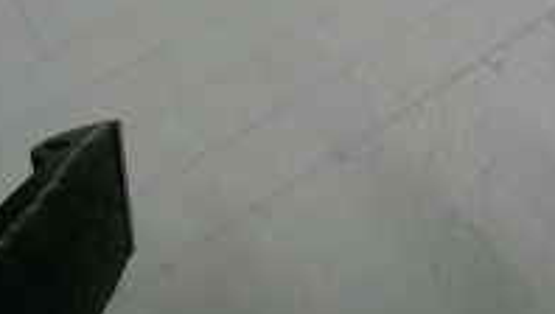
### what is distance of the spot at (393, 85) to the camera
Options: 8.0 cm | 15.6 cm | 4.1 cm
15.6 cm

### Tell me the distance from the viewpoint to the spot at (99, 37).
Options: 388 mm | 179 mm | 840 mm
179 mm

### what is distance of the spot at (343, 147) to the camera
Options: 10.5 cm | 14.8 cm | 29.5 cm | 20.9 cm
14.8 cm

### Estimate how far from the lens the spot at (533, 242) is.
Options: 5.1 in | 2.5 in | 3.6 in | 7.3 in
5.1 in

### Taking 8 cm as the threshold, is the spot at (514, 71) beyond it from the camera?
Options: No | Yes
Yes

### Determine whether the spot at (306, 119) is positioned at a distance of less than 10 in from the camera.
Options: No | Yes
Yes

